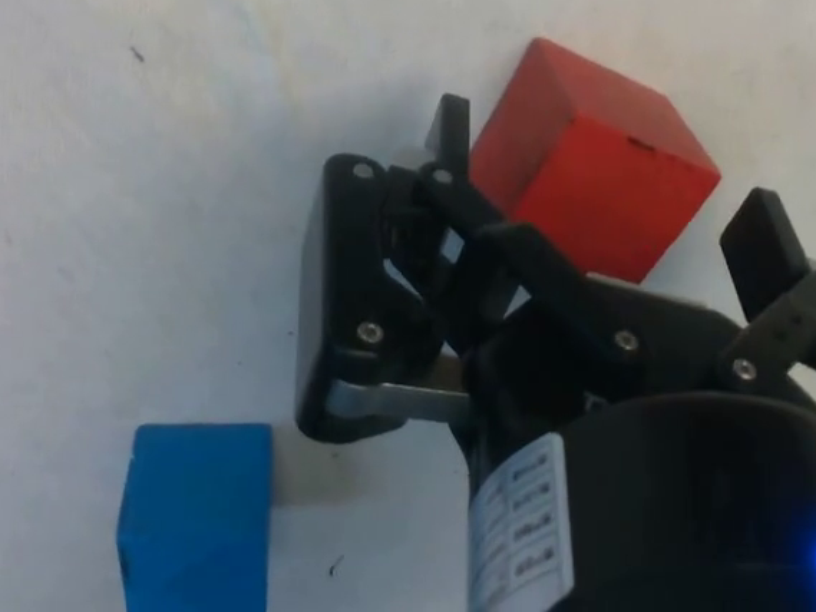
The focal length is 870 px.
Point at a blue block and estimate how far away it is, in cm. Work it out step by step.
Location: (195, 505)
Edges: (119, 518), (268, 518)
Span in pixels = 268 - 119 = 149 px
Real span ~ 4.9 cm
Depth = focal length * real span / span in pixels = 870 * 4.9 / 149 = 28.6 cm
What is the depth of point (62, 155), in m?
0.256
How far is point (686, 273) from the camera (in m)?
0.319
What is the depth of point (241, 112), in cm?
25.5
